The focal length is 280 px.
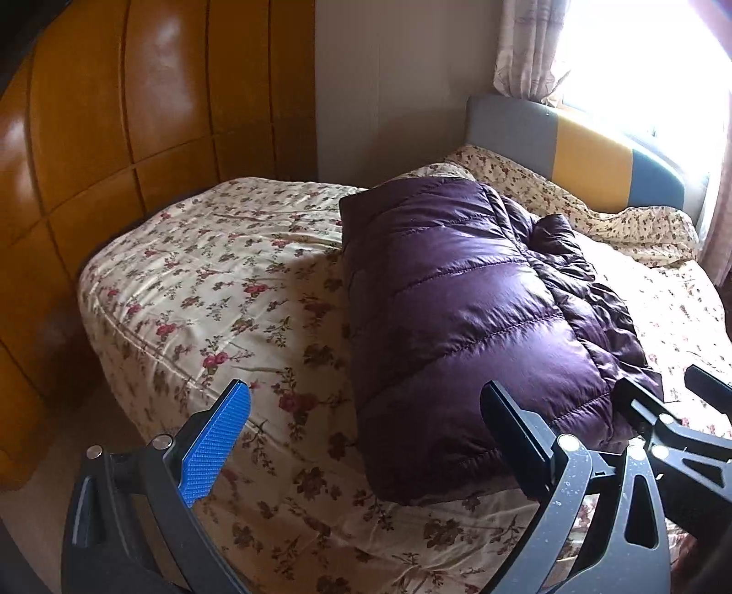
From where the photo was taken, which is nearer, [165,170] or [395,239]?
[395,239]

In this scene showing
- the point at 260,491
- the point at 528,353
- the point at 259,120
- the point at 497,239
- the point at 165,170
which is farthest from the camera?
the point at 259,120

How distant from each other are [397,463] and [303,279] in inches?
10.53

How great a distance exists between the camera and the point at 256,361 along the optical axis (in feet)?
0.790

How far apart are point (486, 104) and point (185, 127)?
3.974ft

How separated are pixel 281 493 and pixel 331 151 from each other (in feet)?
5.919

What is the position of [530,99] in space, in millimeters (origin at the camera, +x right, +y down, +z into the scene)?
(716, -907, 828)

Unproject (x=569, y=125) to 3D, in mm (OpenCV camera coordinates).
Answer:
(805, -721, 731)

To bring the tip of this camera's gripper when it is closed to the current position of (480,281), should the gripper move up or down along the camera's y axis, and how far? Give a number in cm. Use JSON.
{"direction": "up", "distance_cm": 5.1}

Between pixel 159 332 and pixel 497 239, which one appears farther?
pixel 159 332

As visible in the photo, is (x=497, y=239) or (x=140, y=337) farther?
(x=140, y=337)

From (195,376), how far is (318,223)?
32.5 centimetres

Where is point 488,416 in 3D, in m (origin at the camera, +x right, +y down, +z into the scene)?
(0.046, 0.041, 0.095)

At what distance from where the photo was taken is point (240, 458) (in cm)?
18.7

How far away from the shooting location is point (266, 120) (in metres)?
1.145

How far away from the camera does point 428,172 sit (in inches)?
33.28

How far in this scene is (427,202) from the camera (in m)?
0.254

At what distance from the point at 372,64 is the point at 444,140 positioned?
0.612 m

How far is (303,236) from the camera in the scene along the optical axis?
1.389 feet

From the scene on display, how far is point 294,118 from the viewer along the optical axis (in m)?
1.310

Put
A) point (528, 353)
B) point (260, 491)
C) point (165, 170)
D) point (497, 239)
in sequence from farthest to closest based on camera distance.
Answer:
point (165, 170)
point (497, 239)
point (260, 491)
point (528, 353)

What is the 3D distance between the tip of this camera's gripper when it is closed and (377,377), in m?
0.030

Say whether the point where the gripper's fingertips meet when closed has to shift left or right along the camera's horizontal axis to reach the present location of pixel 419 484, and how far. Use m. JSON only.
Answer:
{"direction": "right", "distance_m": 0.025}

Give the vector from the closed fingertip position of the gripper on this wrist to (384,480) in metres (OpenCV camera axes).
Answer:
(0.009, 0.052, -0.008)

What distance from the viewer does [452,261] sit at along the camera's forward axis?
7.62 inches

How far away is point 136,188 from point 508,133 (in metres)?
1.425

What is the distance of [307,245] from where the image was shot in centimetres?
41.1
